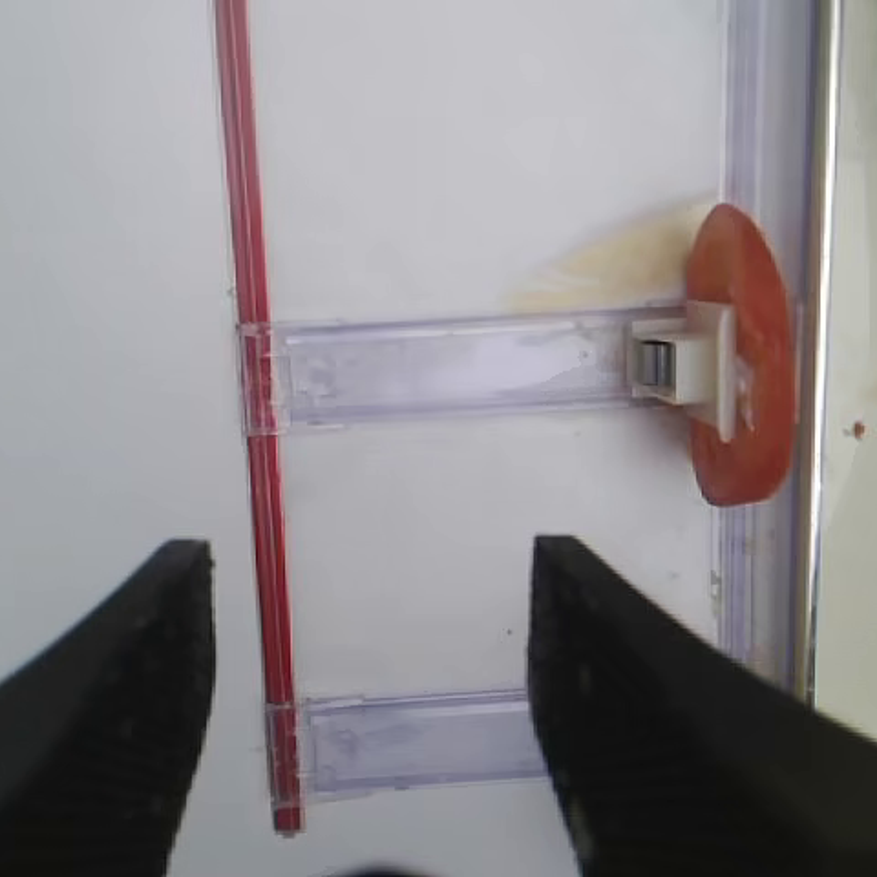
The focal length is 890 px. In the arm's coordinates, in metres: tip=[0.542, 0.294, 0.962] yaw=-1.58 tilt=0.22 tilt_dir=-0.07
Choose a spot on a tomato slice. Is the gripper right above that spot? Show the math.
Tomato slice: pixel (733, 269)
Going straight down, the gripper lands at: (357, 388)
Error right in the image ≈ 0.108 m
Error up in the image ≈ 0.041 m
Image right, in the arm's axes = (cos(yaw), sin(yaw)) = (cos(-1.58), sin(-1.58)) = (-0.009, -1.000)
Image up, in the arm's axes = (-sin(yaw), cos(yaw)) = (1.000, -0.009)
Move = error right × image right + error up × image up = 0.108 × (-0.009, -1.000) + 0.041 × (1.000, -0.009) = (0.040, -0.108) m
Target = tip + move = (0.542, 0.294) + (0.040, -0.108) = (0.582, 0.186) m
Distance to move = √(0.040² + (-0.108)²) = 0.115 m
Lined up (within 0.02 m)? 0.115 ≥ 0.02, so no
